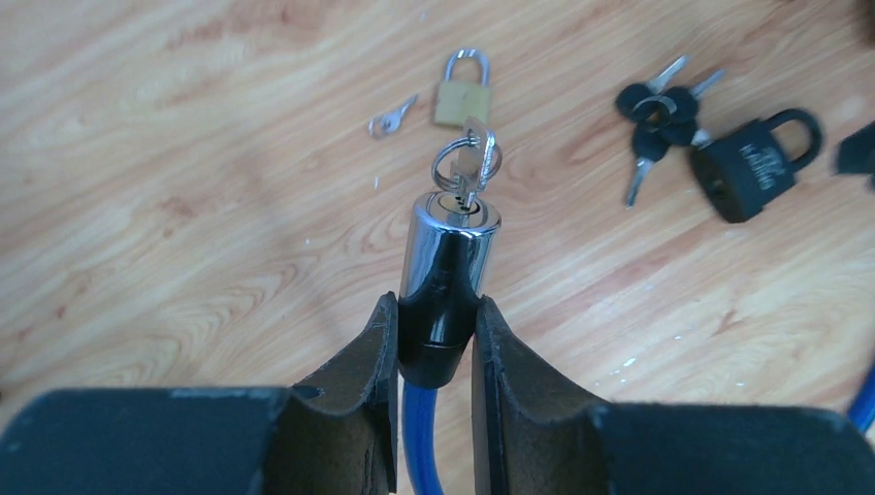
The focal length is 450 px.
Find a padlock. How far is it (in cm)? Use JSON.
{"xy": [745, 170], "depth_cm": 28.8}
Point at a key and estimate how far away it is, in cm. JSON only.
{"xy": [639, 98], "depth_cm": 31.0}
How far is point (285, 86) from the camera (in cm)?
32.3
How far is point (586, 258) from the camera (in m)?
0.315
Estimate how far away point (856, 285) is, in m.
0.311
